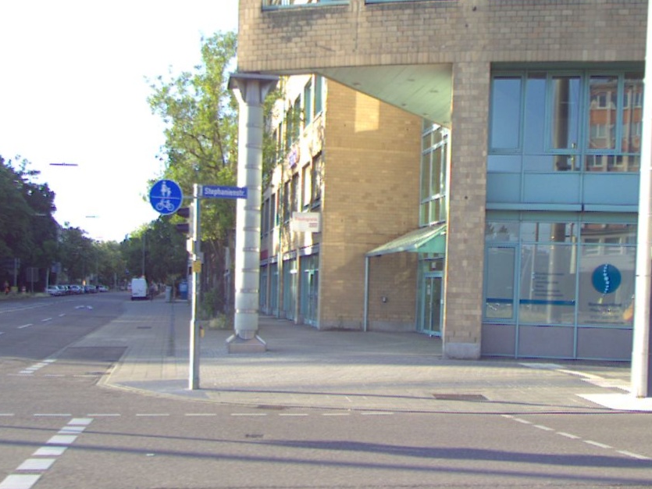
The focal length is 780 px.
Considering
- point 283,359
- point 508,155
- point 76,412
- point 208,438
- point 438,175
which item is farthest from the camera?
point 438,175

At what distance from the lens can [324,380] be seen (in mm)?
14109

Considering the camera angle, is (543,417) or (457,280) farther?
(457,280)

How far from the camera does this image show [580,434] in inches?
370

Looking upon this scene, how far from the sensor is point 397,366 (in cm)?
1604

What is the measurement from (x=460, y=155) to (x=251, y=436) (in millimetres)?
11700

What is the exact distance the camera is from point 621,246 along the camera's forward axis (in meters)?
18.9

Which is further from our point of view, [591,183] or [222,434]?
[591,183]

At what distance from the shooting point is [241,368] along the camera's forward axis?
1591 cm

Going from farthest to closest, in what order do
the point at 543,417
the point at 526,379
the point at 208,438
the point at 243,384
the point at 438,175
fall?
1. the point at 438,175
2. the point at 526,379
3. the point at 243,384
4. the point at 543,417
5. the point at 208,438

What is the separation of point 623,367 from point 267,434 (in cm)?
1089

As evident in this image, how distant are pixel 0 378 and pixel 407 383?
23.9ft

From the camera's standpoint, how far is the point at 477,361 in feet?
57.4

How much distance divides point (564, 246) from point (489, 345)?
2907 mm

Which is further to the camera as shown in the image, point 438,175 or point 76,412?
point 438,175

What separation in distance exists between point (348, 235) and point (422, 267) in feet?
10.4

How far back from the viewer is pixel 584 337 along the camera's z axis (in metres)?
18.8

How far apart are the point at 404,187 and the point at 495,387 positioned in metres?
17.1

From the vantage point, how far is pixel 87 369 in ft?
52.7

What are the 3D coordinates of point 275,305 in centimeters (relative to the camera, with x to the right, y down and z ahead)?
(-304, 348, 4569)

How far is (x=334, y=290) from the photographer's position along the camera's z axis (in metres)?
29.6

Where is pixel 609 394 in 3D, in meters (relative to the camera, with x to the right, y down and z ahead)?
(4.93, 2.51, 13.50)

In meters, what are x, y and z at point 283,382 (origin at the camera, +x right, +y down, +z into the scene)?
(-0.76, 2.41, 13.86)
